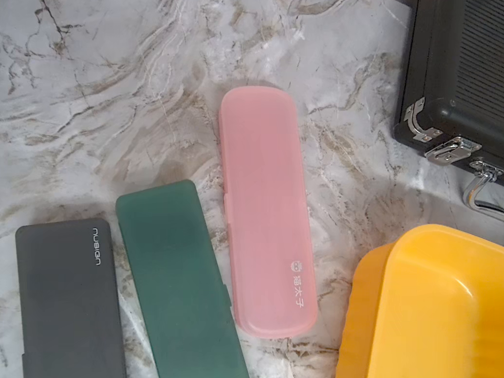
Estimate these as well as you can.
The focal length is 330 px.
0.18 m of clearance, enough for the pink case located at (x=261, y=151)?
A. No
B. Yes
B
